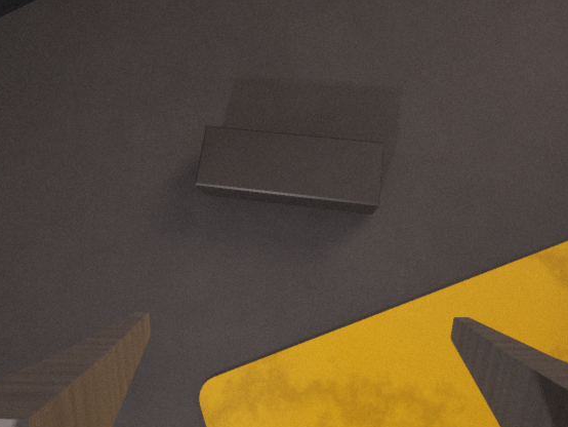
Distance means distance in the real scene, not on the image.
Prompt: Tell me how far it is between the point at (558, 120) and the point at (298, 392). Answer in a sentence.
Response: The distance is about 9 in.

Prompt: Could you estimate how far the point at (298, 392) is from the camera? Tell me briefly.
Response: Around 8 in.

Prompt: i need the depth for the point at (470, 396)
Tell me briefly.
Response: About 8 in from the camera.

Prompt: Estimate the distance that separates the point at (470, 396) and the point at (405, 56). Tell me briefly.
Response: About 8 in, straight-line.

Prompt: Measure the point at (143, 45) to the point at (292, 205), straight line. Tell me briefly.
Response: 6 in or so.

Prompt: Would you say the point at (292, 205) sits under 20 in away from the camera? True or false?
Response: True.

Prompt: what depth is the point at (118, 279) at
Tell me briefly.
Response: 9 in or so.

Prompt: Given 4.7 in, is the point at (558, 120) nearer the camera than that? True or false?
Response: False.

